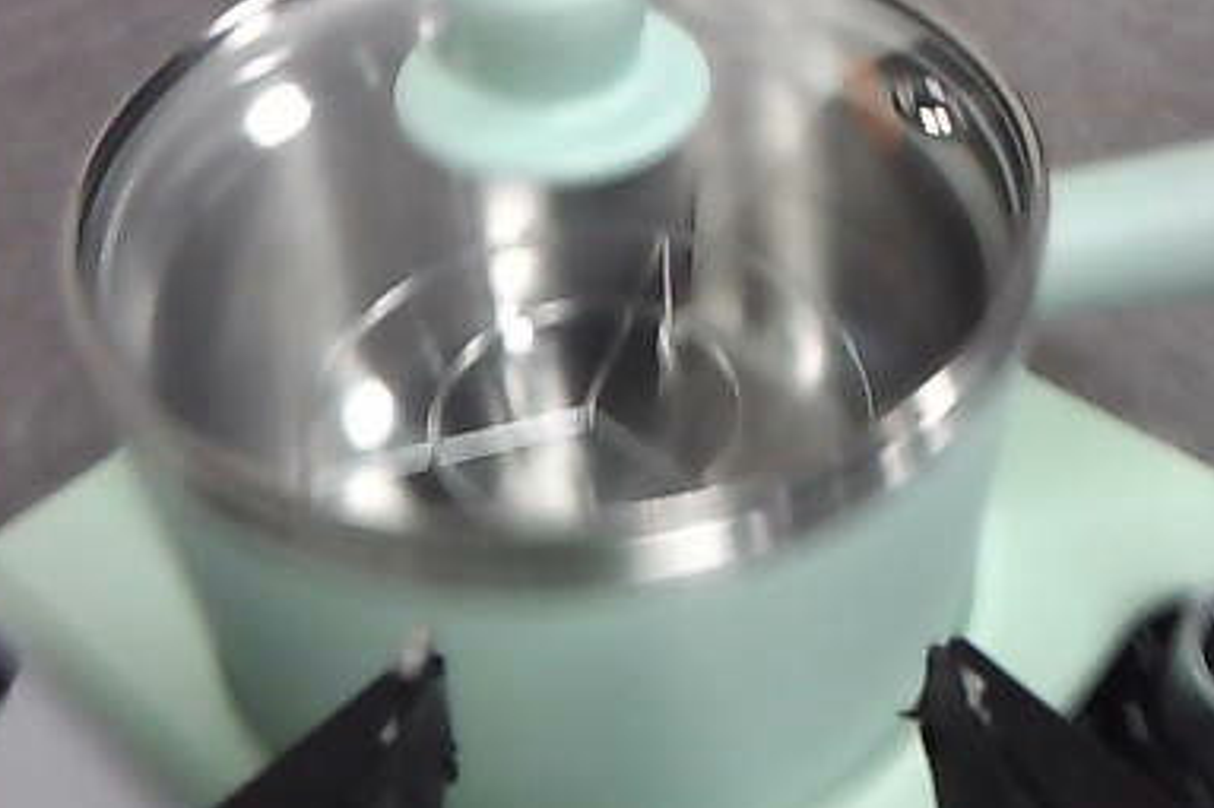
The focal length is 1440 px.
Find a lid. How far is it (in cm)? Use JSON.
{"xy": [556, 153], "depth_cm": 22.2}
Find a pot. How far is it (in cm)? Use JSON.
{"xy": [556, 283], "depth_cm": 24.6}
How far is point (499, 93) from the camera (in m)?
0.222
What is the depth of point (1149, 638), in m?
0.276
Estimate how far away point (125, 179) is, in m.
0.245
